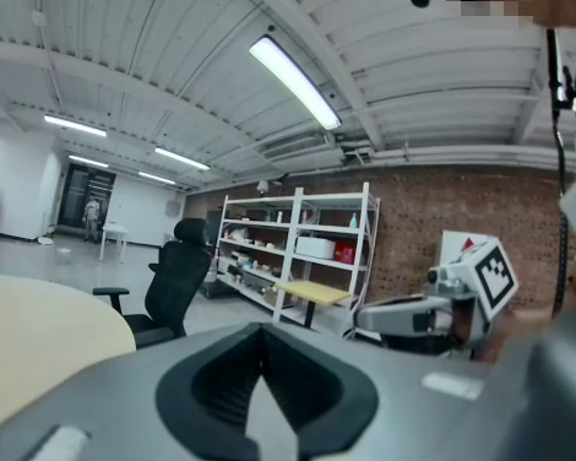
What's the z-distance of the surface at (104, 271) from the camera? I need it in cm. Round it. 225 centimeters
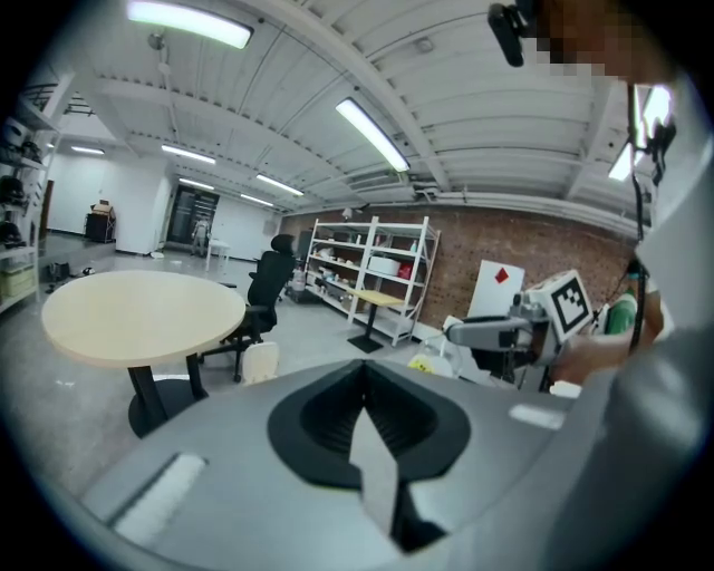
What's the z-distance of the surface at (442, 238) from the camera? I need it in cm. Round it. 259 centimeters
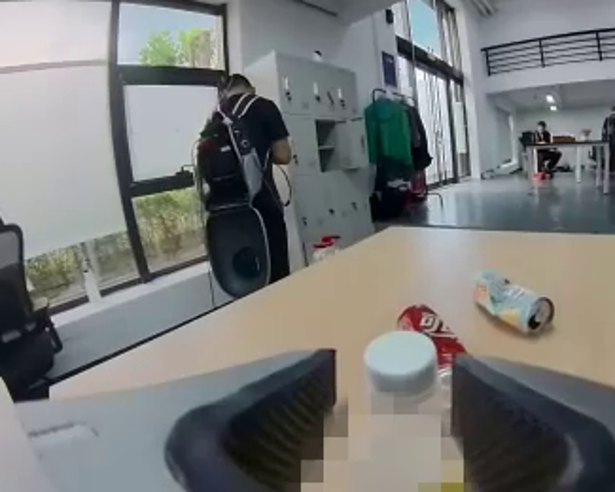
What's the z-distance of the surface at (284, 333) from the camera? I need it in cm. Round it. 47 centimeters
